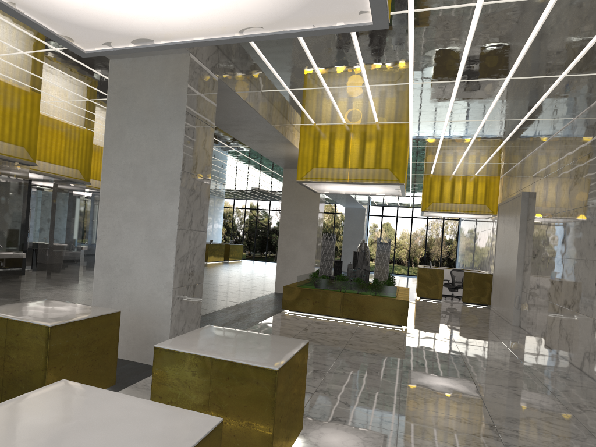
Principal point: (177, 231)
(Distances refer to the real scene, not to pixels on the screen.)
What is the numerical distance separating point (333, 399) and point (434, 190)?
63.5 ft

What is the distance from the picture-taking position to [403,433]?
20.6ft

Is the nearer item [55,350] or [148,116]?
[55,350]

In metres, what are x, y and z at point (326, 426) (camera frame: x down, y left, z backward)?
(2.49, -1.89, -6.32)

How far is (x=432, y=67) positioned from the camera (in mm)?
9676

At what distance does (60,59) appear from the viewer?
35.8 ft

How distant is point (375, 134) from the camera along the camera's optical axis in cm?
1449

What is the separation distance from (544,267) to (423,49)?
362 inches

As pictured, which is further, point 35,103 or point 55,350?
point 35,103

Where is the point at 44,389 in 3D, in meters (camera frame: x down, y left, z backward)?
(1.11, 0.93, -3.48)

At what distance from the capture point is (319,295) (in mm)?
15356

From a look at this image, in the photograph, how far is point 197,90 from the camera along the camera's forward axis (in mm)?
8758

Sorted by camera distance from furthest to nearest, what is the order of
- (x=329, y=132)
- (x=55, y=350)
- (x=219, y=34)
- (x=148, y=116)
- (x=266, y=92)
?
(x=329, y=132) → (x=266, y=92) → (x=148, y=116) → (x=55, y=350) → (x=219, y=34)

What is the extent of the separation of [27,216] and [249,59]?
43.6ft

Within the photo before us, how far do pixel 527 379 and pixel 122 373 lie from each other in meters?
7.78

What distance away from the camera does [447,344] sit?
1256cm

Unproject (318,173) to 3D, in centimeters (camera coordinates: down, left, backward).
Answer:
(-177, -430, -1515)

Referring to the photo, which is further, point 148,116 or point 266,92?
point 266,92

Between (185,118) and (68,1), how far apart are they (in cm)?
447

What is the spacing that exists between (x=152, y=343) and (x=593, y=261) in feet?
31.2

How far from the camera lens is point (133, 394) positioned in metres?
6.97

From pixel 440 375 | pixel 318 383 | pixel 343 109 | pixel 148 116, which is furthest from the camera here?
pixel 343 109

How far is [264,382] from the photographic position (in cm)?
458
